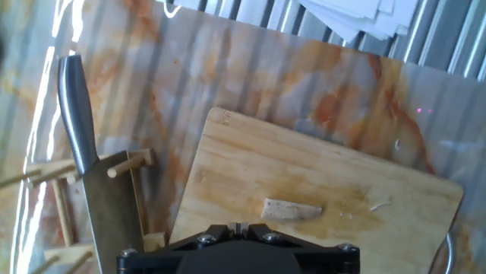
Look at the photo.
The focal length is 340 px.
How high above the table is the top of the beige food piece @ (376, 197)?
~1.8 centimetres
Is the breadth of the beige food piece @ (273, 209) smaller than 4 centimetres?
yep
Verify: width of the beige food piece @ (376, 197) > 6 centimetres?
nope
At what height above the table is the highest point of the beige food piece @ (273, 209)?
~3.7 centimetres
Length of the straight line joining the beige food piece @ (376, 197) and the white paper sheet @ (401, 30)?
~21.2 centimetres
